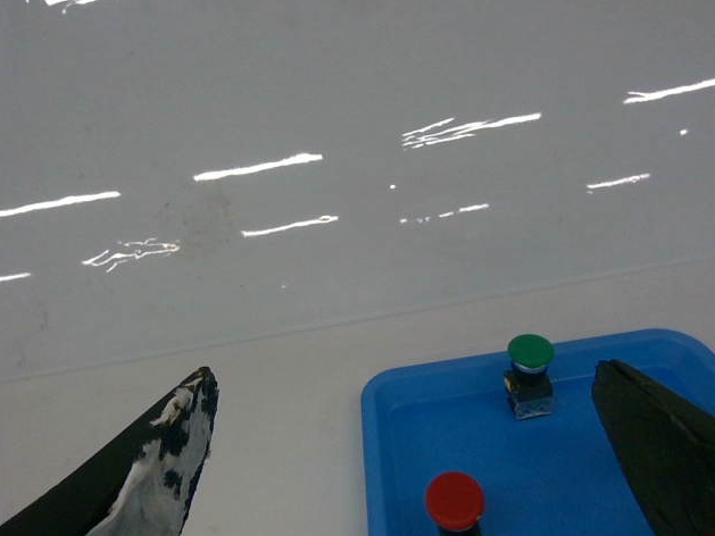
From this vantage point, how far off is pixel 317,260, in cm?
The camera is 59.4 cm from pixel 317,260.

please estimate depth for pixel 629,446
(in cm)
About 8.7 cm from the camera.

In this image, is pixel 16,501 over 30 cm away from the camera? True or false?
true

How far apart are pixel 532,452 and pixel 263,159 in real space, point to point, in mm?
The distance is about 436 mm.

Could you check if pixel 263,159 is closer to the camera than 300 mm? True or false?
false

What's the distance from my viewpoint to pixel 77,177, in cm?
57.6 cm.

